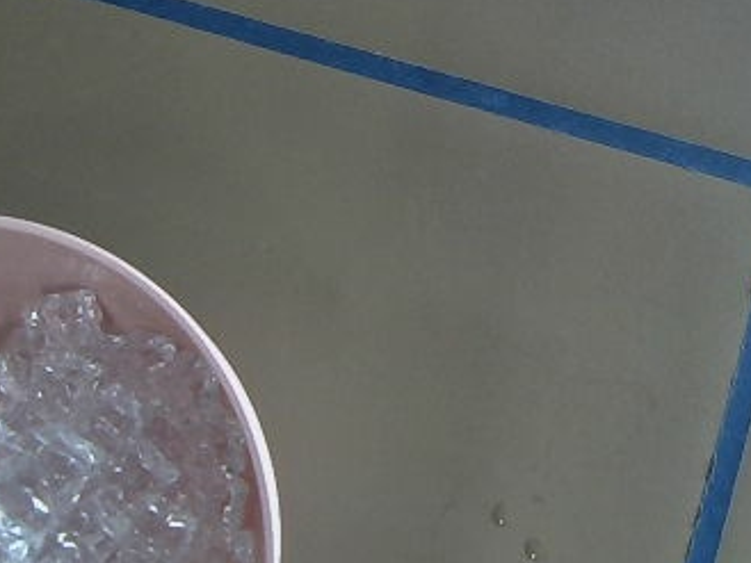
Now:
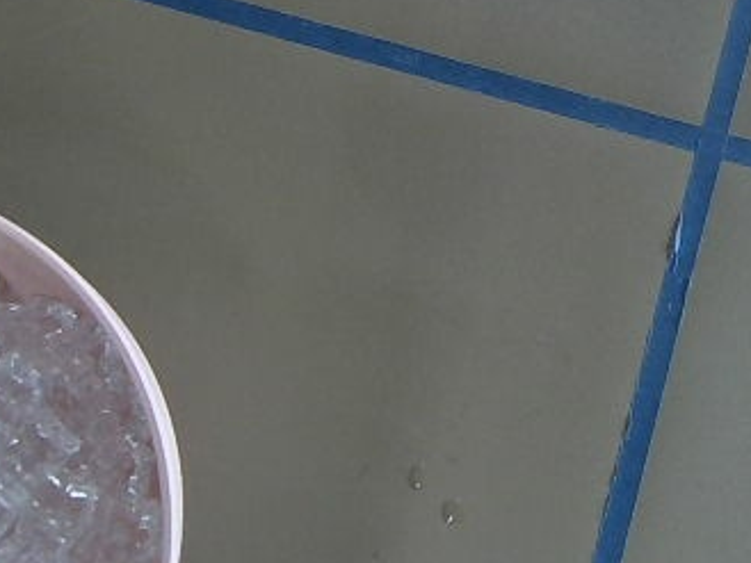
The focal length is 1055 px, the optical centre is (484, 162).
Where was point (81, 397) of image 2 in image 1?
[180, 428]
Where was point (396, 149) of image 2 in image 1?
[483, 188]
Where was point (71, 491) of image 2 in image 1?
[170, 520]
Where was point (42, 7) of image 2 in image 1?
[143, 47]
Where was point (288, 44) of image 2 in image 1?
[379, 84]
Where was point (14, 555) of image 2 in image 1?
out of view
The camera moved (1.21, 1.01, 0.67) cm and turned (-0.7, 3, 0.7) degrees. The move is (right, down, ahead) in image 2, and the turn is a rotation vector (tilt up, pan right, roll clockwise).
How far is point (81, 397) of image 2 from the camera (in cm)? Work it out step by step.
In image 1: (180, 428)
Lens distortion: small
With the camera's turn undone = (180, 428) rotated by (0.7, -3, -0.7) degrees = (124, 423)
Disparity in x = 124 - 81 = 43 px
Pixels from centre = 124 - 484 = -360 px
Depth = (focal length * move right - pixels from centre * move ahead) / disparity = (1055 * 1.21 - (-360) * 0.67) / 43 = (1276.55 - (-241.2)) / 43 = 1517.75 / 43 = 35.3 cm
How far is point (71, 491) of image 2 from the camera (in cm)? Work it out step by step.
In image 1: (170, 520)
Lens distortion: small
With the camera's turn undone = (170, 520) rotated by (0.7, -3, -0.7) degrees = (115, 516)
Disparity in x = 115 - 71 = 44 px
Pixels from centre = 115 - 484 = -369 px
Depth = (focal length * move right - pixels from centre * move ahead) / disparity = (1055 * 1.21 - (-369) * 0.67) / 44 = (1276.55 - (-247.23)) / 44 = 1523.78 / 44 = 34.6 cm
